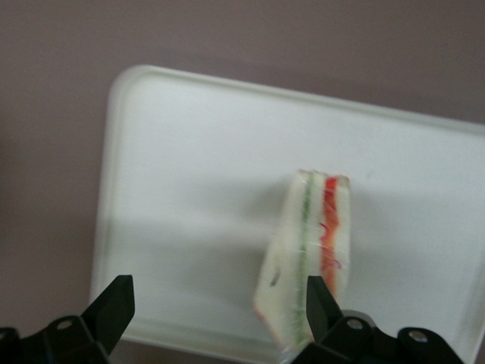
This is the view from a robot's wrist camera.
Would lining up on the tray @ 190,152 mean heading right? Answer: No
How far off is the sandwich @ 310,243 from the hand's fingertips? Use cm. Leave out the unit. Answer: 7
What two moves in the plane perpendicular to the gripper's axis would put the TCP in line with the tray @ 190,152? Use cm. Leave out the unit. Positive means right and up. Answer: [-4, 6]
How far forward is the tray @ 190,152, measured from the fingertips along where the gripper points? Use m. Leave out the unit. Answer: 0.12
